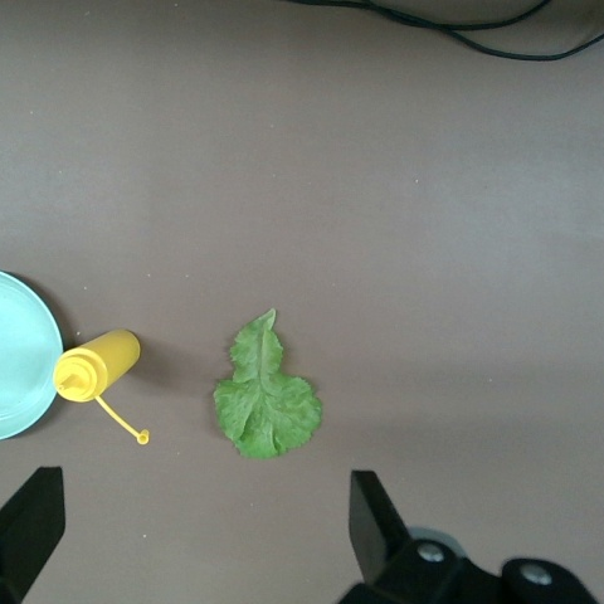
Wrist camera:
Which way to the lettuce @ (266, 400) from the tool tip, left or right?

right

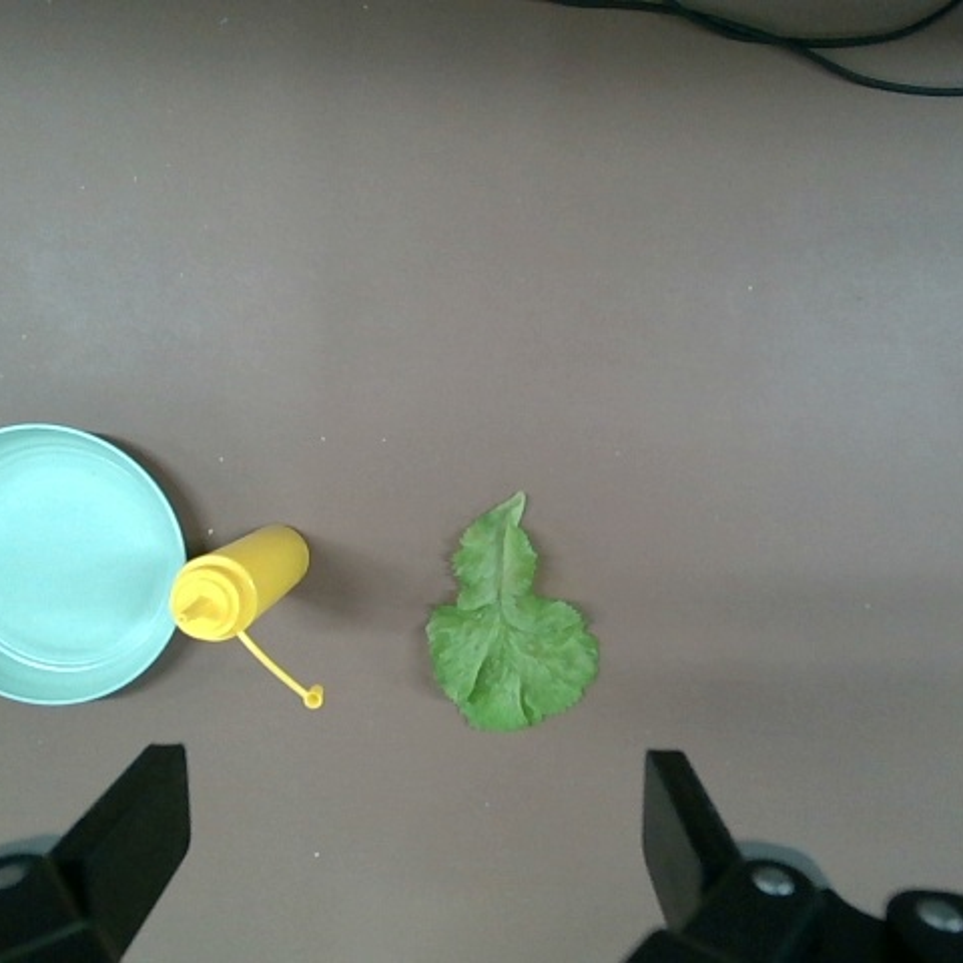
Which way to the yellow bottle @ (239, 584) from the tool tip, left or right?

left

